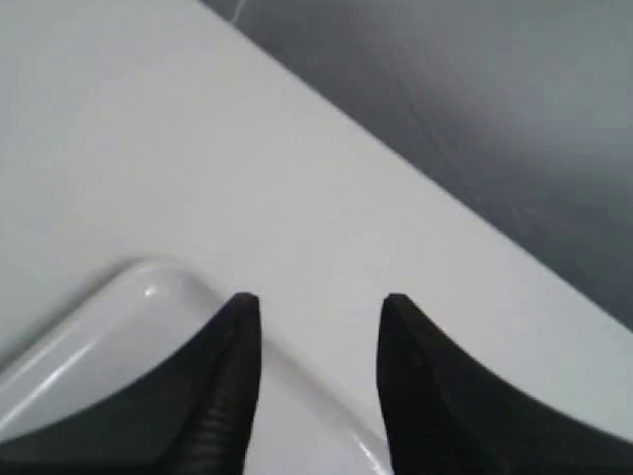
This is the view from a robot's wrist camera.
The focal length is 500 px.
Of point x=509, y=335 and point x=160, y=378, the shallower in depth is point x=160, y=378.
Of point x=6, y=205 and point x=168, y=7, the shallower in depth is point x=6, y=205.
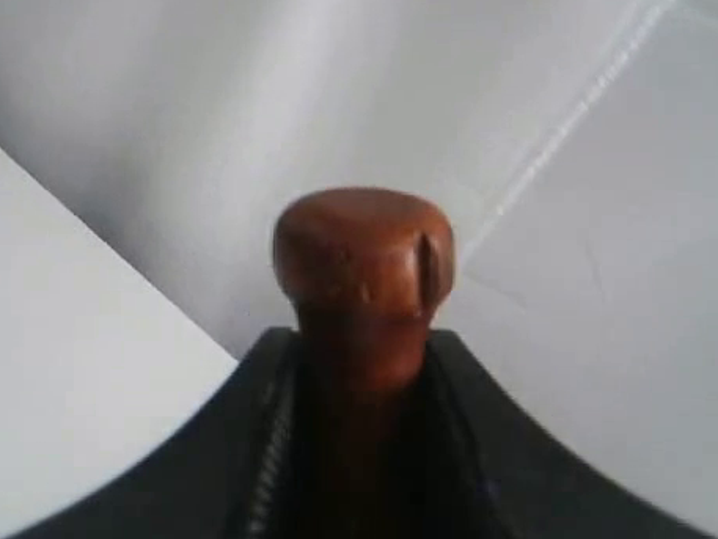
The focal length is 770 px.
Of point x=230, y=223 and point x=505, y=172, the shallower in depth is point x=505, y=172.
Of point x=701, y=200 and point x=544, y=495, the shallower in depth is point x=544, y=495.
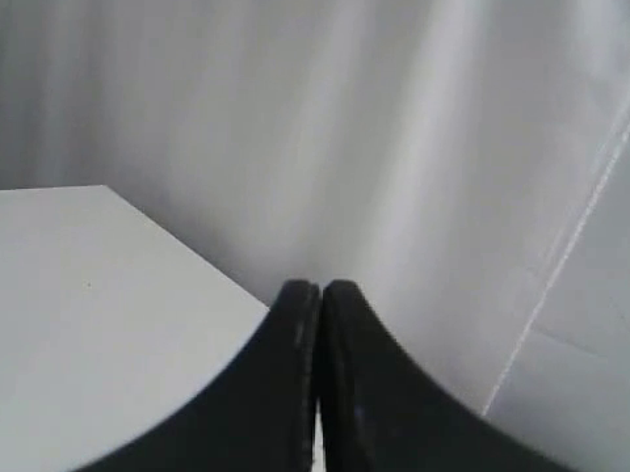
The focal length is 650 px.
Of point x=134, y=224 and point x=267, y=67, the shallower in depth is point x=267, y=67.
Of point x=234, y=239 and point x=513, y=262, the shallower in depth is point x=513, y=262.
